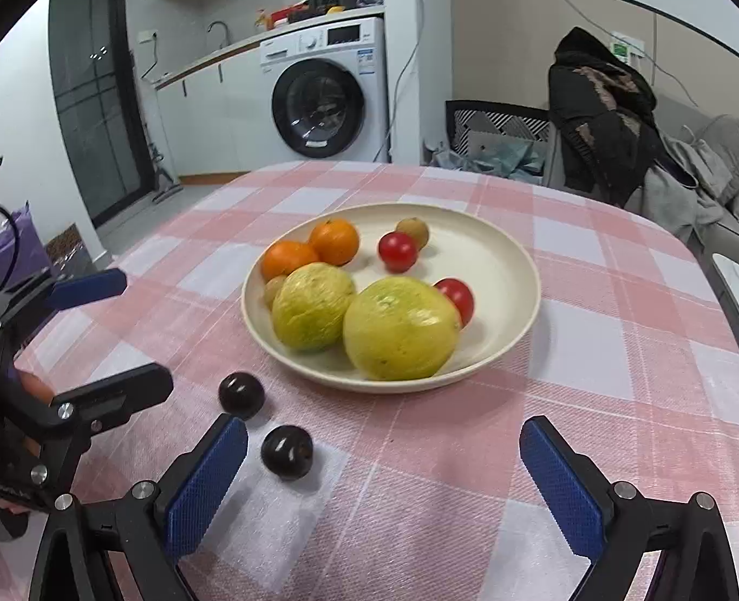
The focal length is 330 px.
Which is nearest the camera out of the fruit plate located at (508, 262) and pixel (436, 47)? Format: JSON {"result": "fruit plate located at (508, 262)"}
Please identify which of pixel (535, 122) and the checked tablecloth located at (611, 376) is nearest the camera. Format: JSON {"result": "checked tablecloth located at (611, 376)"}
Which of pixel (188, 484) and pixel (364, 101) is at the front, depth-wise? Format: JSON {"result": "pixel (188, 484)"}
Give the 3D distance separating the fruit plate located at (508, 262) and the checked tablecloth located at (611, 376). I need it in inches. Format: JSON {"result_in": 4.3}
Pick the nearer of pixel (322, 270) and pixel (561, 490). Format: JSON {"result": "pixel (561, 490)"}
